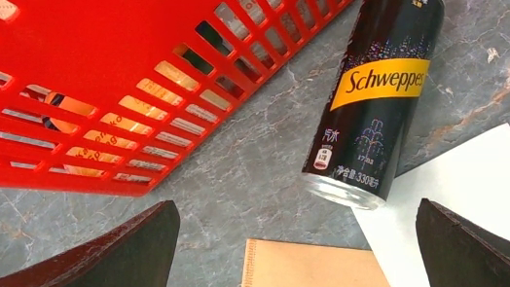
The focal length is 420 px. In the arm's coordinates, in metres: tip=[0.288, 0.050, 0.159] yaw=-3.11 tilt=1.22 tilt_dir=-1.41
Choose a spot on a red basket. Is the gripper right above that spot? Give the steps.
Red basket: pixel (87, 42)
Spot straight below the gripper: (373, 252)
Gap right in the image ~ -0.101 m
Gap up in the image ~ 0.088 m
Image right, in the arm's axes = (cos(yaw), sin(yaw)) = (cos(-3.11), sin(-3.11)) = (-1.000, -0.032)
Image up, in the arm's axes = (-sin(yaw), cos(yaw)) = (0.032, -1.000)
Move = gap right * image right + gap up * image up = -0.101 * (-1.000, -0.032) + 0.088 * (0.032, -1.000) = (0.104, -0.085) m
Target = tip + move = (0.288, 0.050) + (0.104, -0.085) = (0.392, -0.035) m
Distance to move = sqrt(0.104**2 + (-0.085)**2) = 0.134 m
Lined up (within 0.02 m)? 0.134 >= 0.02, so no
